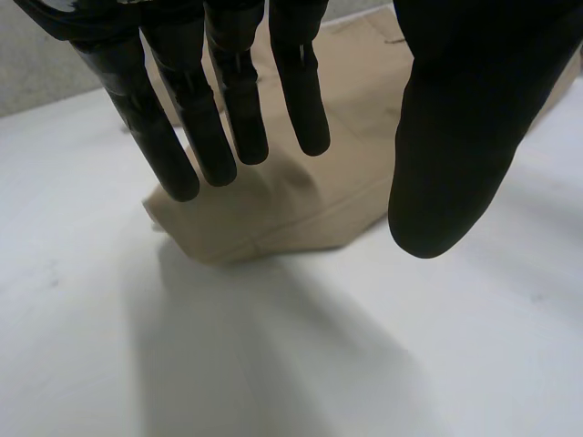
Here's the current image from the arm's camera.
What depth does the camera see the spot at (40, 119) at?
1) 38.5 centimetres 2) 55.0 centimetres 3) 78.5 centimetres 4) 27.0 centimetres
Answer: 2
Please give distance of the spot at (49, 48) from the spot at (81, 102).
1) 11.6 centimetres 2) 16.9 centimetres 3) 7.9 centimetres
Answer: 1
For this image, determine the depth of the spot at (3, 106).
1) 92.3 centimetres 2) 62.5 centimetres
Answer: 2
